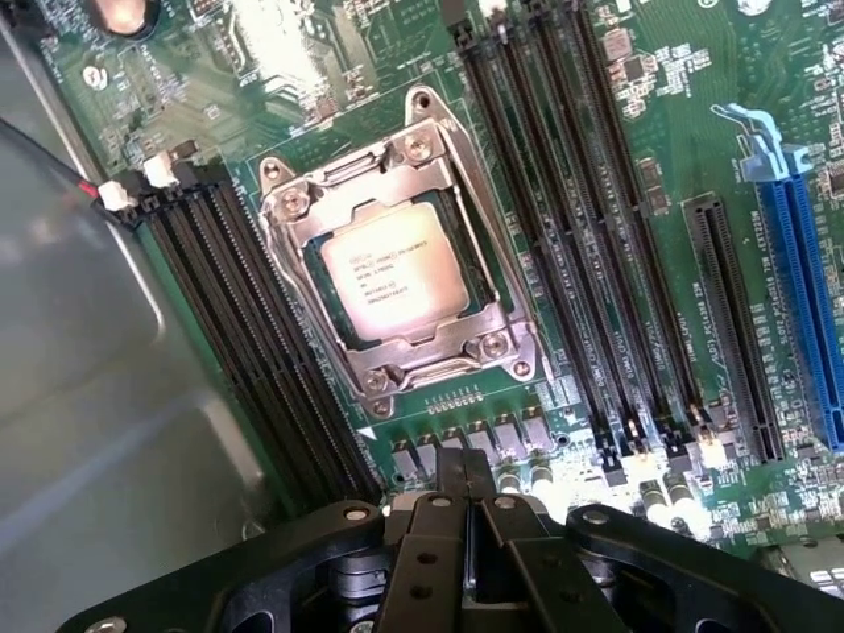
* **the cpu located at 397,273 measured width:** 4.3 cm
